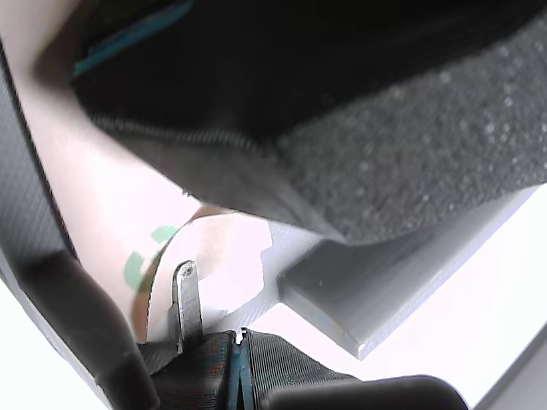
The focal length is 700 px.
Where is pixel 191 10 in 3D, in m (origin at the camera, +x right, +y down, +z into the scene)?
(-0.008, -0.019, 0.063)

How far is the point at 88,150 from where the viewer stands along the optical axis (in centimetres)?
8.4

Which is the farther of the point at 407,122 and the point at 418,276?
the point at 418,276

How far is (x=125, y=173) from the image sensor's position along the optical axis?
91 millimetres

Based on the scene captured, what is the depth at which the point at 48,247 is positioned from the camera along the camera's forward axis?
0.088m

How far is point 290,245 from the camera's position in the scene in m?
0.129

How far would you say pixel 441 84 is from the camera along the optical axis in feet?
0.173

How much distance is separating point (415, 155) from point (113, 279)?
0.178ft

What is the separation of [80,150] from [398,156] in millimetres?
42

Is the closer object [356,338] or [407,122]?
[407,122]

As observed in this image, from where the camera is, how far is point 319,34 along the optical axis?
5.5 centimetres

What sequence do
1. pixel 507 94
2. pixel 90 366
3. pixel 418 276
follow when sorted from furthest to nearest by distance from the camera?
pixel 418 276, pixel 90 366, pixel 507 94

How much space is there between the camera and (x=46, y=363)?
110 mm

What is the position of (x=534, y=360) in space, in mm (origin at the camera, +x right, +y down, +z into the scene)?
(287, 171, 698)

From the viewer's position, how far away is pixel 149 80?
0.063m

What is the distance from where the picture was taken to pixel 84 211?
89 mm

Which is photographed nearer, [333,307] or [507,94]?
[507,94]

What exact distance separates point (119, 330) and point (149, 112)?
29 millimetres

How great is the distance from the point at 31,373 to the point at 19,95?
2.22 inches

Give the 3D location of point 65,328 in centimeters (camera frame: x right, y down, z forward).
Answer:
(-2.6, 1.5, 8.0)

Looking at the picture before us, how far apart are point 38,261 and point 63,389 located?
0.130 ft

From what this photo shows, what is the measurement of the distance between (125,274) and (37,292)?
0.70 inches

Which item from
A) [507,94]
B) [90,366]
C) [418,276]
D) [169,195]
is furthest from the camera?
[418,276]
